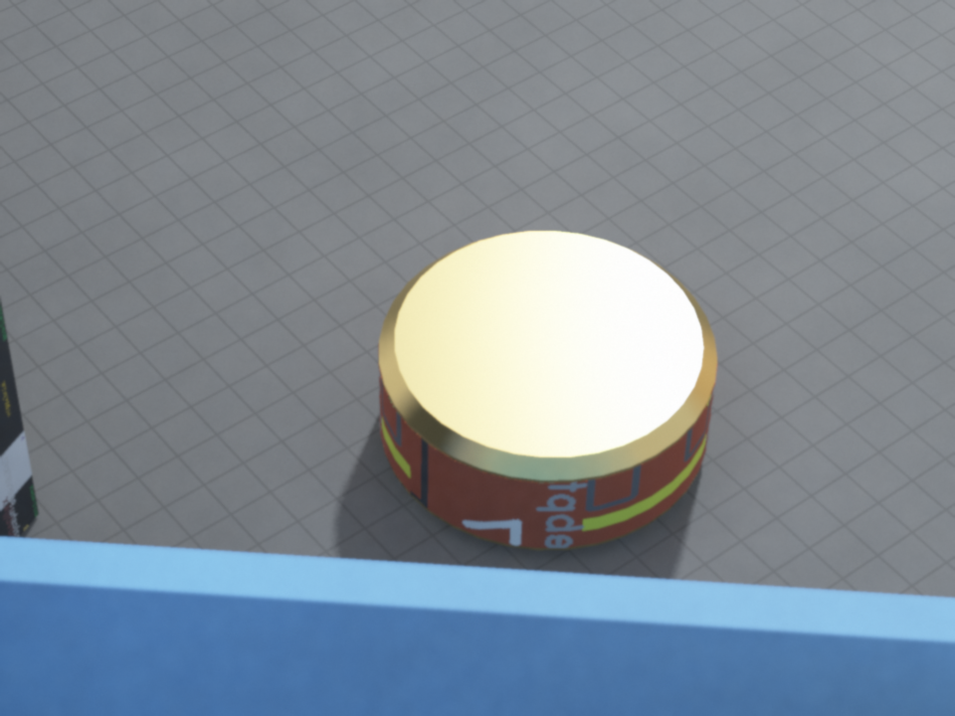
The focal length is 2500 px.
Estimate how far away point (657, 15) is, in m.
0.764
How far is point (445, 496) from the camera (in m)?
0.615
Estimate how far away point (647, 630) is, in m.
0.399
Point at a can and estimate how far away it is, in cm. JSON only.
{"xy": [545, 390], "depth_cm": 61.2}
